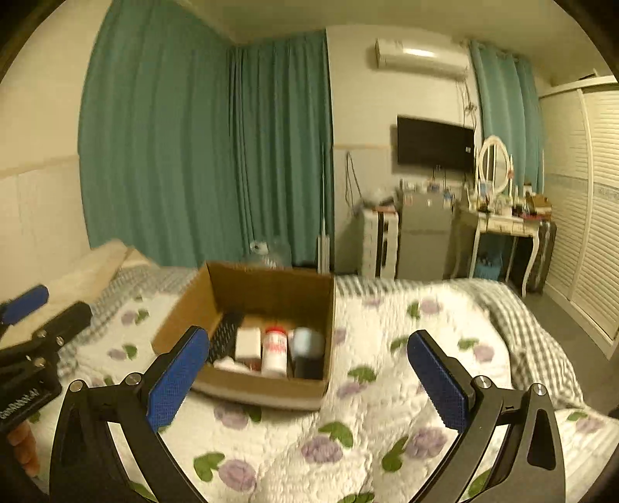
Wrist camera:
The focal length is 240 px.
Input: how far is it the surface at <181, 238> to the surface at <304, 437>
Output: 59.3 in
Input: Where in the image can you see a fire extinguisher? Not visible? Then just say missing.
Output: missing
Input: how far away is the white block seen at <248, 343> from the camera in this shot
Not visible? Then just say missing.
Output: 13.5 in
Input: i need the depth for the surface at <472, 189>
Output: 65.2 in
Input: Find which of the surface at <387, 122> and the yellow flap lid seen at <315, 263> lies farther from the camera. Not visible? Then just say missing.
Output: missing
